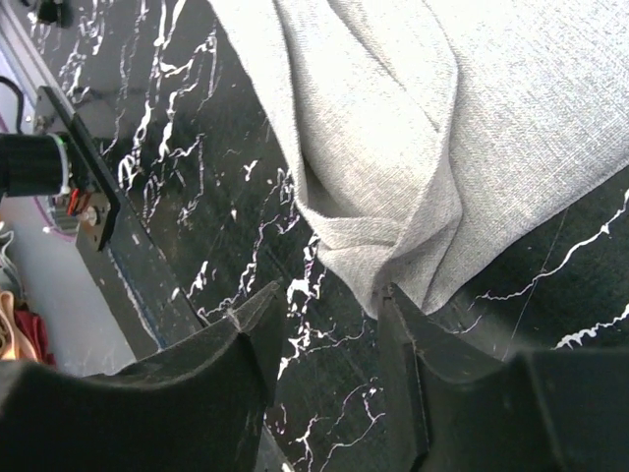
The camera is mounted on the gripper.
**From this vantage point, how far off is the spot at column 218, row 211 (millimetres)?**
The depth is 307 millimetres.

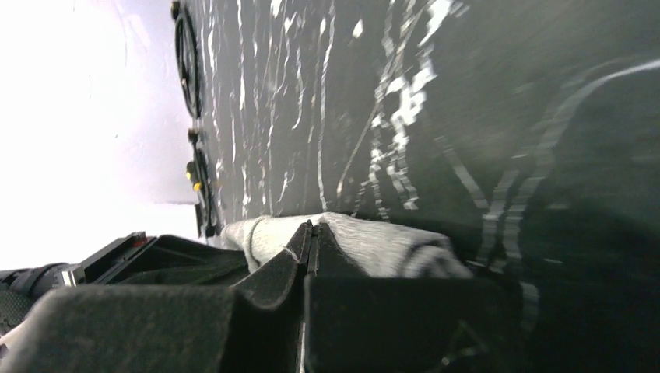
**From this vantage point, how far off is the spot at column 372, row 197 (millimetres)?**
The depth is 121 millimetres.

